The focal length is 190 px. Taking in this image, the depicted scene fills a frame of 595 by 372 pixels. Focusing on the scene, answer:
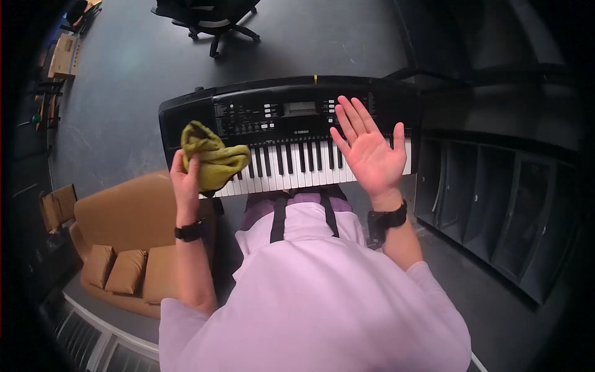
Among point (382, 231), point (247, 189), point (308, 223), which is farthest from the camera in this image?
point (247, 189)

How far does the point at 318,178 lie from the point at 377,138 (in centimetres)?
30.9

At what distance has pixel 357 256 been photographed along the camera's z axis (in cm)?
32.1

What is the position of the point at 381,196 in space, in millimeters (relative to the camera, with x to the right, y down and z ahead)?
(149, 25, 339)

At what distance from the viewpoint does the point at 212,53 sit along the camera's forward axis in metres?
1.144

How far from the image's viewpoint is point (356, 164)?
1.111ft

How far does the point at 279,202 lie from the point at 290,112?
0.274 m

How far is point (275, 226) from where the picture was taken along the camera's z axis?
0.461 m

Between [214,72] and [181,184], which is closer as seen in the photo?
[181,184]

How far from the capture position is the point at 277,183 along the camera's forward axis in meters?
0.601

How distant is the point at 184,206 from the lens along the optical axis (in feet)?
1.133

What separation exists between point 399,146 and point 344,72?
1.392 meters

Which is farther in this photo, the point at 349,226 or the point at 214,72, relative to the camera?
the point at 214,72

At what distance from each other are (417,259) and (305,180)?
1.334 feet

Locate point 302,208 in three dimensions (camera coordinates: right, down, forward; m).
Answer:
(0.001, 0.068, 0.528)

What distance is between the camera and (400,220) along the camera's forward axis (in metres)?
0.342

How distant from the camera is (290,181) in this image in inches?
23.84

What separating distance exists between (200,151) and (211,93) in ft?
0.845

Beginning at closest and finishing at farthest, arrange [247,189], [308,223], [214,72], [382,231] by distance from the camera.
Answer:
[382,231], [308,223], [247,189], [214,72]

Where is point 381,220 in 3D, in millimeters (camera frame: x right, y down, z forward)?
(143, 66, 322)

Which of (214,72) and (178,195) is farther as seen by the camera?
(214,72)

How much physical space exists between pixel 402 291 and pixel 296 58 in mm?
1566

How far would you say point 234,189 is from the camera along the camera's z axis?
1.927 ft
